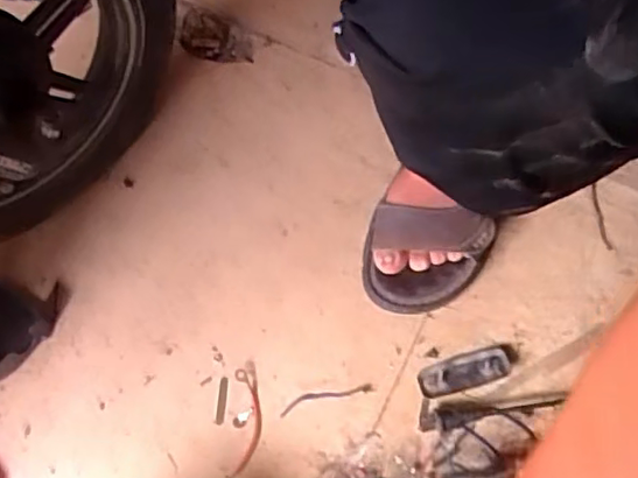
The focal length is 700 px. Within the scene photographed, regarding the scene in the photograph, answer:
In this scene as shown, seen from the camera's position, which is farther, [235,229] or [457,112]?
[235,229]

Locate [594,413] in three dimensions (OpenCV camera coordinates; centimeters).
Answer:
(14.5, 9.2, 36.6)

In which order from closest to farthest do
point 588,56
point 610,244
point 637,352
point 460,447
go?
1. point 588,56
2. point 637,352
3. point 460,447
4. point 610,244

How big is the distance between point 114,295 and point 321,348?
0.216 m

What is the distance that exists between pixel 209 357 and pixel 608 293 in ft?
1.292

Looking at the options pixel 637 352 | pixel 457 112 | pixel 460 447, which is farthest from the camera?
pixel 460 447

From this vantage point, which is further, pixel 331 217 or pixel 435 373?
pixel 331 217

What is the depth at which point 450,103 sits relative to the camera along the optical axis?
24.0cm

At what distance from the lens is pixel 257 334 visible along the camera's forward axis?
67.7 cm

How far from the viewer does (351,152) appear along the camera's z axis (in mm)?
734

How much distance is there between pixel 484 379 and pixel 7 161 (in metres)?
0.447

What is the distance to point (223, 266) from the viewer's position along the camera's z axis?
0.707 meters

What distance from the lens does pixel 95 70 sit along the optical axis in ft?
2.251

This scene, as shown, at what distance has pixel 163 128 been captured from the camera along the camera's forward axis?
0.775 metres

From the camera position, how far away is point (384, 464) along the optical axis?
2.072ft

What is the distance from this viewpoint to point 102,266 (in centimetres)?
71.3

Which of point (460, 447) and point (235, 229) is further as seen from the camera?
point (235, 229)

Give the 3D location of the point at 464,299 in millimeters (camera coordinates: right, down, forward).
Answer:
(143, 59, 681)

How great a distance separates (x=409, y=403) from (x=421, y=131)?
1.398 feet

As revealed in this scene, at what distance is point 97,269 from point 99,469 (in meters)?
0.196

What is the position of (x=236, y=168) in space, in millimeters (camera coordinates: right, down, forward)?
(-90, -76, 752)

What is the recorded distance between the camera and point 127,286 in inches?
27.72

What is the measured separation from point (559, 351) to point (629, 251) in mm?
130
